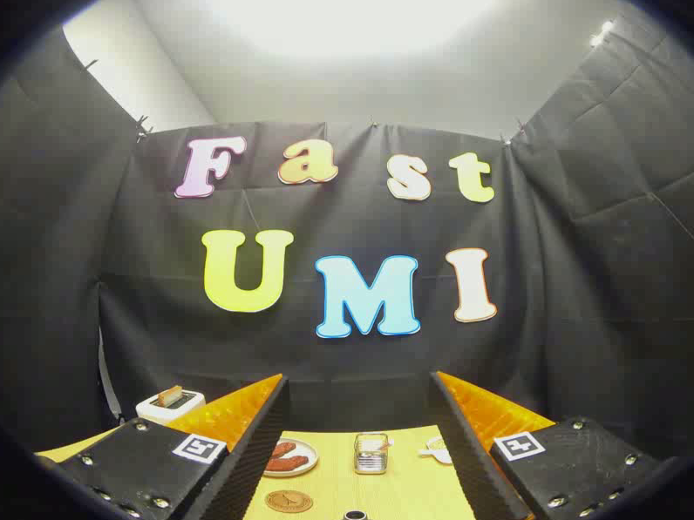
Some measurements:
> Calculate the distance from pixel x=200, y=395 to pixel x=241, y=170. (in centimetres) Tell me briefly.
The actual distance between pixel x=200, y=395 and pixel x=241, y=170 is close to 96.1 cm.
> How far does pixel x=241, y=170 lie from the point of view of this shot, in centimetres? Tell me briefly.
From where the picture was taken, pixel x=241, y=170 is about 107.3 cm away.
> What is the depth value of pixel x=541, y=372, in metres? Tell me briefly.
In camera coordinates, pixel x=541, y=372 has a depth of 0.730 m.
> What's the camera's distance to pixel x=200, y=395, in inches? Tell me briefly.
From the lens, pixel x=200, y=395 is about 24.6 in away.
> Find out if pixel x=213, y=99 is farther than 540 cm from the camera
No.
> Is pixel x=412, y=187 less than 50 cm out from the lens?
No.
